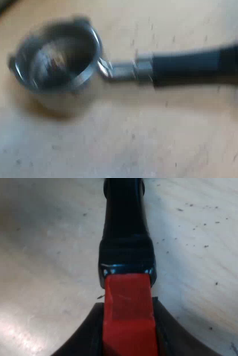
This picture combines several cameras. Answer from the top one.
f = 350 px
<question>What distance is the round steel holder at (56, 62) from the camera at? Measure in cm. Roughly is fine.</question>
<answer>around 26 centimetres</answer>
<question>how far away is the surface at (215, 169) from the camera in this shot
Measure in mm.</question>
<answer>around 254 millimetres</answer>
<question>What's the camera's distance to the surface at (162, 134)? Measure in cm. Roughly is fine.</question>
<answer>around 26 centimetres</answer>
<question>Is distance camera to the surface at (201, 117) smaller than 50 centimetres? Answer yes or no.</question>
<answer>yes</answer>
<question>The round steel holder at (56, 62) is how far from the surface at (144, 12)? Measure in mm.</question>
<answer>around 101 millimetres</answer>
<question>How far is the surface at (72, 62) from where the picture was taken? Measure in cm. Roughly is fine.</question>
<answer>around 26 centimetres</answer>
